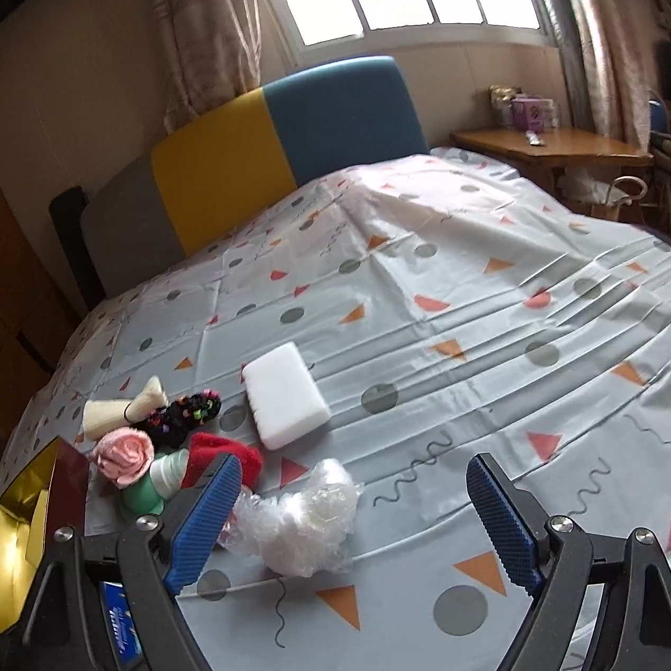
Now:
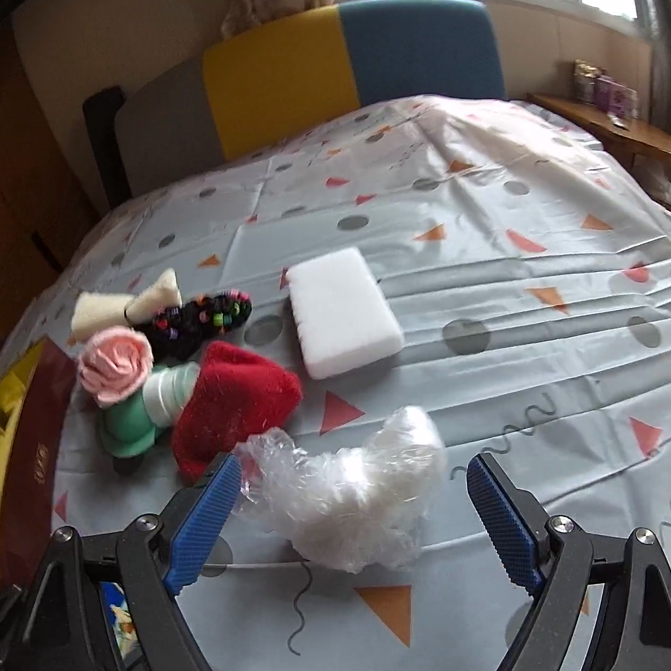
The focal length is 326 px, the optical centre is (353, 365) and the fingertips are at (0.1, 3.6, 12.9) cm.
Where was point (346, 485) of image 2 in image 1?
[287, 514]
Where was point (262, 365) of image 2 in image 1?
[232, 445]
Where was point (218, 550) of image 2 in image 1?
[217, 577]
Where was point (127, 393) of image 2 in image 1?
[139, 476]
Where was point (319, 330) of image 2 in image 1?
[269, 414]
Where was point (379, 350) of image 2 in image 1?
[312, 422]
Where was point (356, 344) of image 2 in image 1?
[295, 421]
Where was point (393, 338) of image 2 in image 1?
[322, 412]
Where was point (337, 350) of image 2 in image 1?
[282, 427]
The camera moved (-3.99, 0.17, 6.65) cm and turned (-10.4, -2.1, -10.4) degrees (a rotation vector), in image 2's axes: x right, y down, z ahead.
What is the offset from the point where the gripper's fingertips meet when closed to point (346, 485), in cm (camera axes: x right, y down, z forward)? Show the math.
Match in image 1: (287, 514)
Lens distortion: too large to triangulate
Estimated depth ≈ 11.2 cm
Right of the camera ≈ -0.2 cm
Down from the camera ≈ 4.3 cm
Offset = (right, down, depth) - fingertips = (-0.2, 4.3, 11.2) - (0.1, 3.6, 12.9) = (-0.3, 0.7, -1.7) cm
If I closed now, would that point be between the fingertips? yes
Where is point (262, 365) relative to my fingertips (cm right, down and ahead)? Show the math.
Match in image 1: (232, 445)
Lens distortion: too large to triangulate
Estimated depth ≈ 16.2 cm
Right of the camera = (x - centre x) × depth / focal length = (262 - 353) × 16.2 / 326 = -4.5 cm
Down from the camera = (y - centre y) × depth / focal length = (365 - 365) × 16.2 / 326 = 0.0 cm
Offset = (right, down, depth) - fingertips = (-4.5, 0.0, 16.2) - (0.1, 3.6, 12.9) = (-4.6, -3.6, 3.3) cm
If I closed now, would that point be between the fingertips? no
